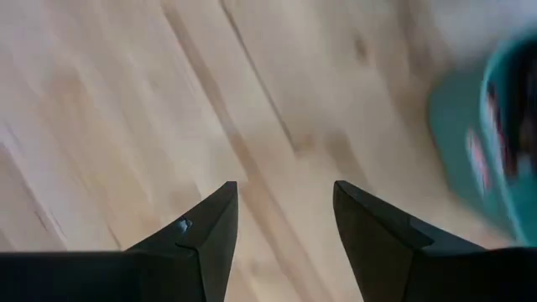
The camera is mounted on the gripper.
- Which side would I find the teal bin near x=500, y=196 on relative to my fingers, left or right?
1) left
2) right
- 2) right
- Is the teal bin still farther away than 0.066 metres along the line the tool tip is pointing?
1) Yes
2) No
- 2) No
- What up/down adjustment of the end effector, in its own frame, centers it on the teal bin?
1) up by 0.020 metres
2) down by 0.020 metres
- 2) down by 0.020 metres
